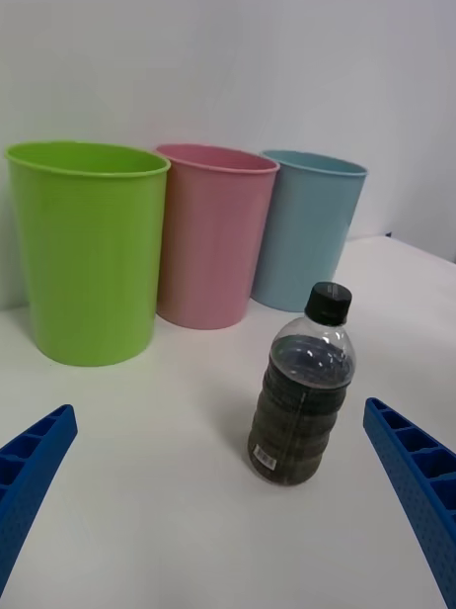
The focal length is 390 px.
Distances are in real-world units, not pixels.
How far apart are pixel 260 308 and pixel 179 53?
1.206 ft

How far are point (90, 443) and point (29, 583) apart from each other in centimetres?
11.9

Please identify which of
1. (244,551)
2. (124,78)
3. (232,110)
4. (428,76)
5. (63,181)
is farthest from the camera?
(428,76)

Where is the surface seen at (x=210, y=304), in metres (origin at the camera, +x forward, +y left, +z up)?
(0.527, 0.024, -0.001)

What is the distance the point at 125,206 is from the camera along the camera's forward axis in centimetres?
36.8

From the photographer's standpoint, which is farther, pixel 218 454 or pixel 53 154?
pixel 53 154

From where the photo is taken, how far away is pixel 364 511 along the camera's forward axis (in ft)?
1.096

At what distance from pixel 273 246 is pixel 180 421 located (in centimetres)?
29.8

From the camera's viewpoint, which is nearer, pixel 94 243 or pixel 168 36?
pixel 94 243

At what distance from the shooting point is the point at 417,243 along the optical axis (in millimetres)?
1167

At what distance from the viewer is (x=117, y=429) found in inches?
14.89

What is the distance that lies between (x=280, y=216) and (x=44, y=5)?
0.355 metres

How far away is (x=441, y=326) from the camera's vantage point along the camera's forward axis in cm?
64.4

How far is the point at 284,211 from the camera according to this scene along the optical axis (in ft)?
1.794

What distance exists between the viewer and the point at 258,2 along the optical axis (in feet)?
1.655

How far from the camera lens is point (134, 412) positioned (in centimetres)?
40.0

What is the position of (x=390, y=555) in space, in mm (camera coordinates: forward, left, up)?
(304, -127, -196)

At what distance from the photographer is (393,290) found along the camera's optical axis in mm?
749

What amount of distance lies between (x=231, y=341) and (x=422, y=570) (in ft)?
1.036

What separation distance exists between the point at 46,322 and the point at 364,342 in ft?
1.410

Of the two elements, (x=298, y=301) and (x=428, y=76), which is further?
(x=428, y=76)

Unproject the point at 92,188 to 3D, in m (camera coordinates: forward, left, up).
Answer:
(0.344, 0.121, 0.104)

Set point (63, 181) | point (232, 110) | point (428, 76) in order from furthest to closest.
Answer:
point (428, 76), point (232, 110), point (63, 181)
